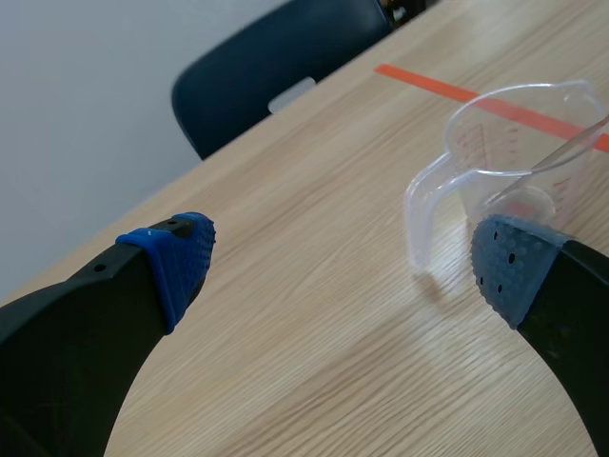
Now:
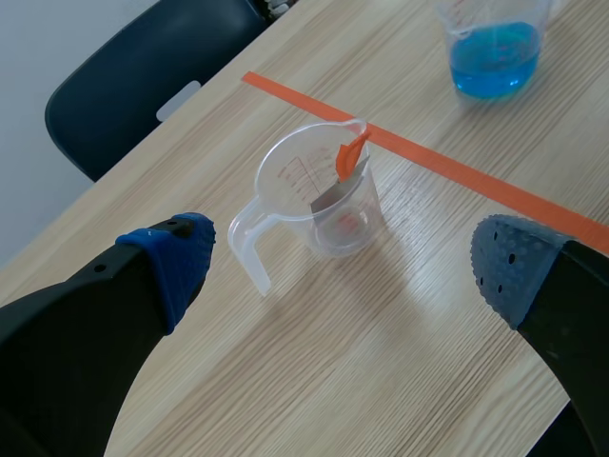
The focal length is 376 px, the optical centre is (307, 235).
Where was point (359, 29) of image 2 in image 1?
[512, 27]
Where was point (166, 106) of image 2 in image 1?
[279, 99]
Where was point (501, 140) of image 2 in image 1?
out of view
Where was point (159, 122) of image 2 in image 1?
[270, 112]
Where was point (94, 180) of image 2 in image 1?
[203, 159]
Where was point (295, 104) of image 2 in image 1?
[440, 93]
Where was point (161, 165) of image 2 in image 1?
[285, 143]
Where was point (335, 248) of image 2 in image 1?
hidden
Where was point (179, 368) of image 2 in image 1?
[311, 341]
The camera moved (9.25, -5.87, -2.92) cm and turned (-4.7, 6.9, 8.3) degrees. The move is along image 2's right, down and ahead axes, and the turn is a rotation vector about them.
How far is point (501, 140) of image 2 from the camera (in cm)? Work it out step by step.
In image 1: out of view, so can't triangulate
Estimated depth ≈ 33.4 cm
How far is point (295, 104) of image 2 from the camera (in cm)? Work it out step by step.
In image 1: (440, 93)
Lens distortion: small
With the camera's turn undone = (440, 93) rotated by (4.7, -6.9, -8.3) degrees = (371, 47)
Shift in x = 371 − 295 = 76 px
Pixels from centre = 371 − 307 = 64 px
Depth = (focal length × move right − pixels from centre × move ahead) / shift = (376 × 9.25 − 64 × (-2.92)) / 76 = (3478 − (-186.88)) / 76 = 3664.88 / 76 = 48.2 cm
